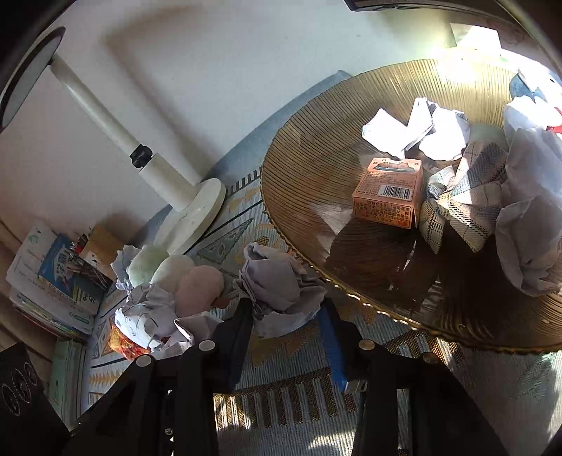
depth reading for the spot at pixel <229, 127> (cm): 32
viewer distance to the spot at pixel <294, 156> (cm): 15
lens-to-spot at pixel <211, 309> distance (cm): 18
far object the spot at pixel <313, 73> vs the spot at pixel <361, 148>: spot at pixel <313, 73>
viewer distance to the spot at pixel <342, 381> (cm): 6
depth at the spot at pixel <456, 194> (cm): 8
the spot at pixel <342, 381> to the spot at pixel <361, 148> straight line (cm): 18
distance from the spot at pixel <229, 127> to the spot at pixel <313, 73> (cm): 17
